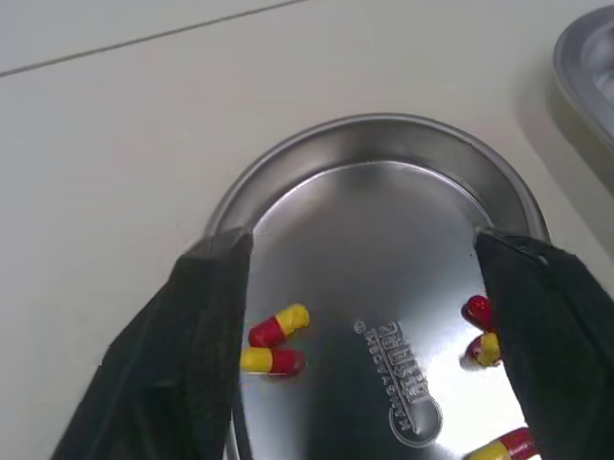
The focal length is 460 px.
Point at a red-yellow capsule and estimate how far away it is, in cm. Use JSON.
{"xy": [268, 334], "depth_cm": 14.4}
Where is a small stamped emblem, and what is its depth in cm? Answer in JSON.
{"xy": [414, 415], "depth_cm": 13.5}
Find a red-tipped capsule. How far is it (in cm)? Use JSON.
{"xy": [476, 311], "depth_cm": 14.8}
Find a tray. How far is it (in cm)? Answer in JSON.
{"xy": [363, 209], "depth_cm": 17.3}
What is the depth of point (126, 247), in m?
0.172
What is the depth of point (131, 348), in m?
0.064
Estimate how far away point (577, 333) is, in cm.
6.3
